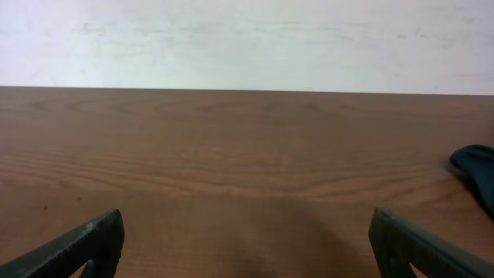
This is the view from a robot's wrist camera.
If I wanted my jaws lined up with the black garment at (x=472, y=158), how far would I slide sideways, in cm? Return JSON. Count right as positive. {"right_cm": 30.1}
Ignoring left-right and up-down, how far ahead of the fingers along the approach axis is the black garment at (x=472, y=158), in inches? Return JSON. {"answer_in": 8.6}
